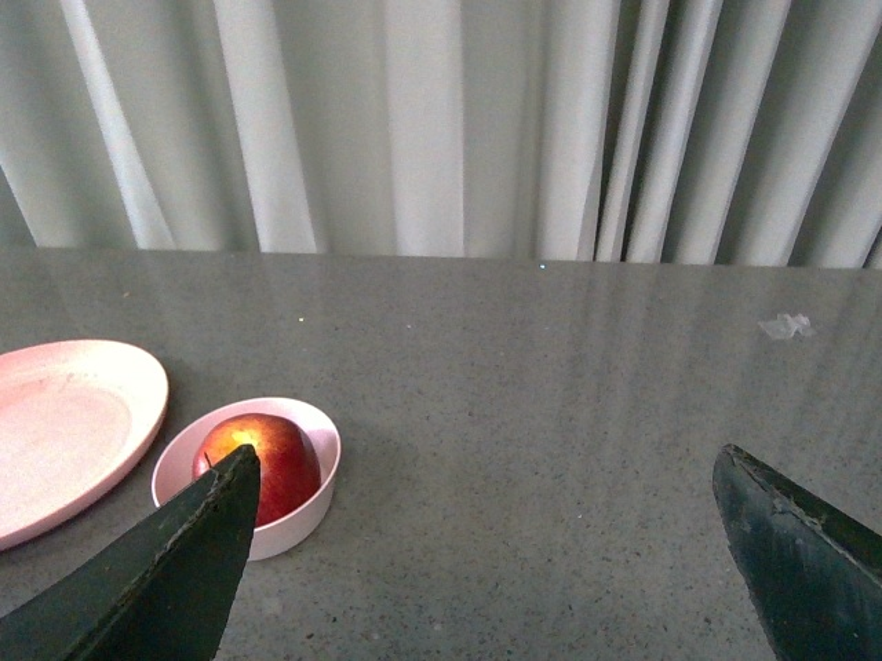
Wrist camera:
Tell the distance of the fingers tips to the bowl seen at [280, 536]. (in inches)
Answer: 11.1
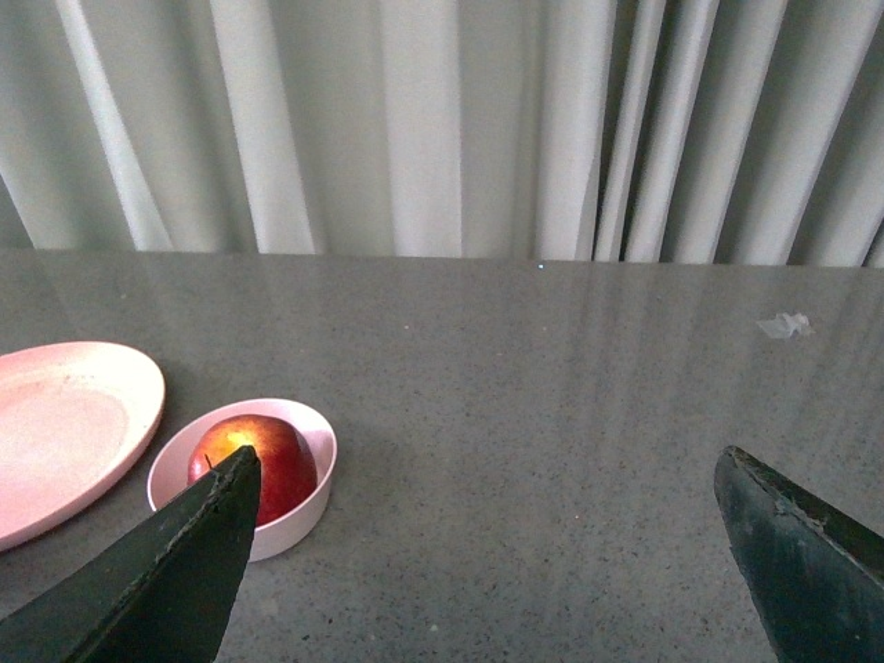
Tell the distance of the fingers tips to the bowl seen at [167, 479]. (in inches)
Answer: 13.1
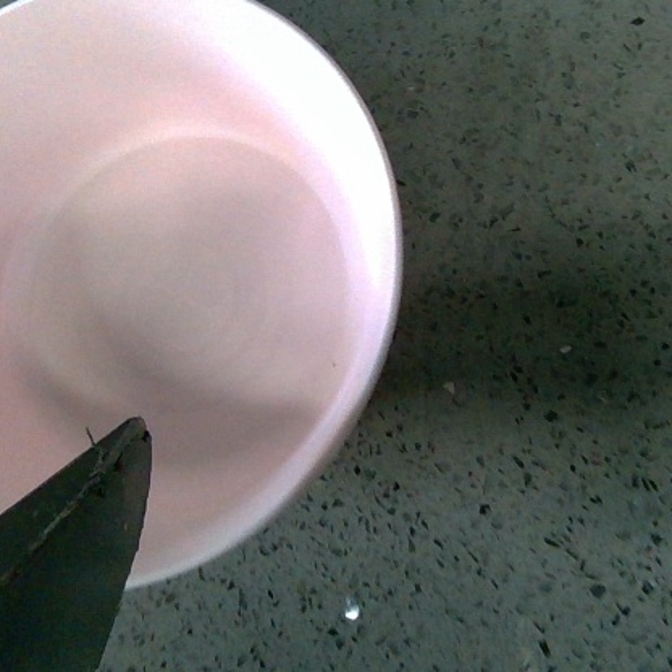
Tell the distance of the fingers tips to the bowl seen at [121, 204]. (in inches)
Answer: 4.3
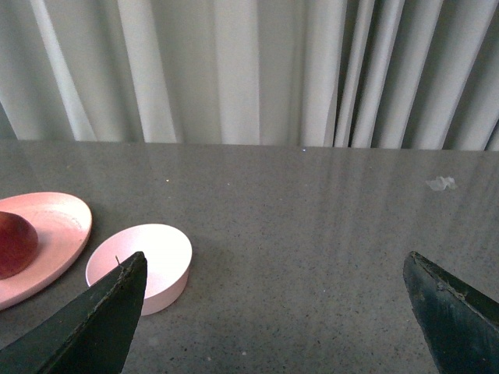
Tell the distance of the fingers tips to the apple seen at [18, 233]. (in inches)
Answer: 16.7
